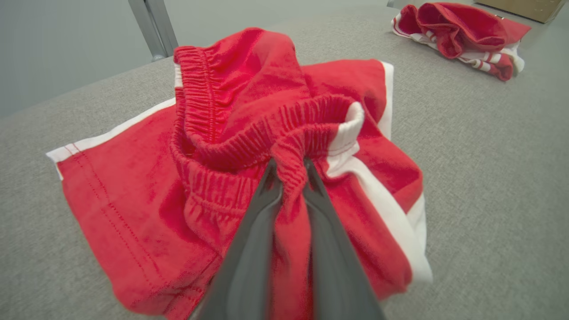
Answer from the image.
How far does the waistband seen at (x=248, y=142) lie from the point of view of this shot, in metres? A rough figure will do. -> I'd estimate 0.10 meters.
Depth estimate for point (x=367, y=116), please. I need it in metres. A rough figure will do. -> About 0.12 meters.
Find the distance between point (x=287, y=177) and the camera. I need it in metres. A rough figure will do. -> Approximately 0.08 meters.
